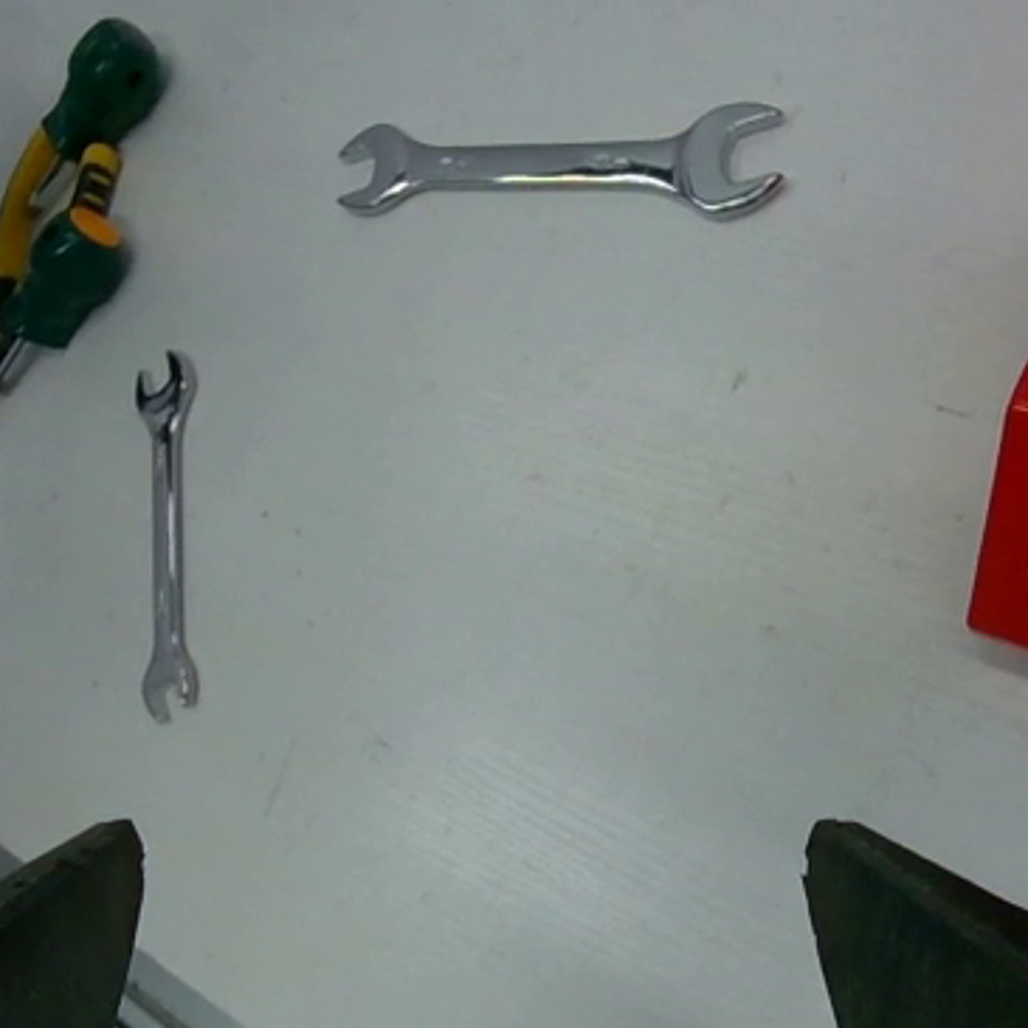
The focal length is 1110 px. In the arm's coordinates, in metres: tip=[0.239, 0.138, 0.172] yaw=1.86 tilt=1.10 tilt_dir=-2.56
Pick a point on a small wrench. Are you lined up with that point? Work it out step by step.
Small wrench: pixel (680, 167)
Going straight down, the gripper lands at: (805, 859)
Error right in the image ≈ -0.023 m
Error up in the image ≈ 0.216 m
Image right, in the arm's axes = (cos(yaw), sin(yaw)) = (cos(1.86), sin(1.86)) = (-0.285, 0.958)
Image up, in the arm's axes = (-sin(yaw), cos(yaw)) = (-0.958, -0.285)
Move = error right × image right + error up × image up = -0.023 × (-0.285, 0.958) + 0.216 × (-0.958, -0.285) = (-0.200, -0.084) m
Target = tip + move = (0.239, 0.138) + (-0.200, -0.084) = (0.039, 0.054) m
Length of the move = √((-0.200)² + (-0.084)²) = 0.217 m
Lined up (within 0.02 m)? 0.217 ≥ 0.02, so no
